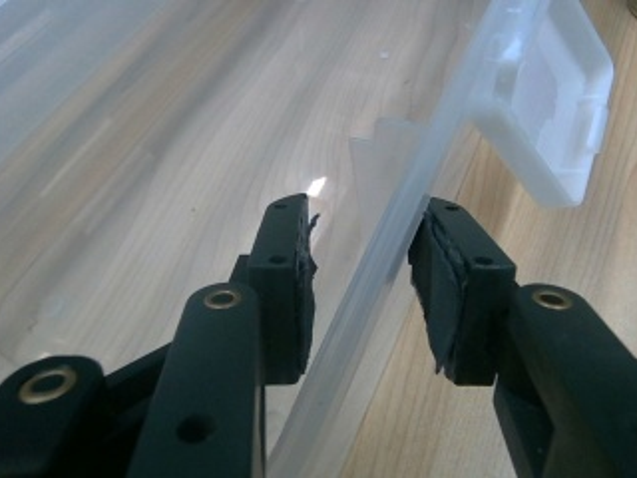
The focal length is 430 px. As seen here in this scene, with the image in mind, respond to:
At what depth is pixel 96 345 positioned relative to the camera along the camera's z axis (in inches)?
7.39

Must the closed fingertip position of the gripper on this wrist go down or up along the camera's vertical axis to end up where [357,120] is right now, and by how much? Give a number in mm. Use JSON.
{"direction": "up", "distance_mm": 71}

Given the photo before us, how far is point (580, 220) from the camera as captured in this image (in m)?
0.184

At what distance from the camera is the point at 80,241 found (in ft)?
0.716

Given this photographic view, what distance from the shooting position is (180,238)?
21.1 cm

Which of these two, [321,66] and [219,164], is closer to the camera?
[219,164]

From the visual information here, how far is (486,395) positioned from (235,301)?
119mm

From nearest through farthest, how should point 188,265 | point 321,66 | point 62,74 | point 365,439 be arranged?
point 365,439, point 188,265, point 321,66, point 62,74

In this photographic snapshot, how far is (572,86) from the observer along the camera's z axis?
148mm

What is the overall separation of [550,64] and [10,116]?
30.8 cm

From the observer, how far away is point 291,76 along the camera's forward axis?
0.260 metres

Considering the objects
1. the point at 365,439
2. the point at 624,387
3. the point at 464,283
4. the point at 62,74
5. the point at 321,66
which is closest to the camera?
the point at 624,387

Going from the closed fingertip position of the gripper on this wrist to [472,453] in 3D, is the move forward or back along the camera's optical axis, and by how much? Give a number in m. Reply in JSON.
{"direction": "forward", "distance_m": 0.034}

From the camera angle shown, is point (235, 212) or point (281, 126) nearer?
point (235, 212)

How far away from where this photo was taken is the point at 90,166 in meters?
0.245

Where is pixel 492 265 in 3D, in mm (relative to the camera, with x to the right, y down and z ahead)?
(31, 5, 75)

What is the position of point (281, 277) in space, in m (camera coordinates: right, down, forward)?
(-0.007, 0.007, 0.080)

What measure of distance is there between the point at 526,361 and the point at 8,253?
0.803 feet

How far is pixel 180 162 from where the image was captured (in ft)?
0.775

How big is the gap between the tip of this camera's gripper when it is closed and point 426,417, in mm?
76

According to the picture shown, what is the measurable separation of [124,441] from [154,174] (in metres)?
0.194

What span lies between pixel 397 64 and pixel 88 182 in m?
0.187

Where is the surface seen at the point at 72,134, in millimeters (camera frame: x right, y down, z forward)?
(-147, -63, 261)

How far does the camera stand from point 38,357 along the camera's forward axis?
0.189 m

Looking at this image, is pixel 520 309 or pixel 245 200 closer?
pixel 520 309

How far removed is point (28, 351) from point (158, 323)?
5.9 cm

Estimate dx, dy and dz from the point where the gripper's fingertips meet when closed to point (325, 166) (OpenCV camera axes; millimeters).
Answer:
(-10, -44, 108)
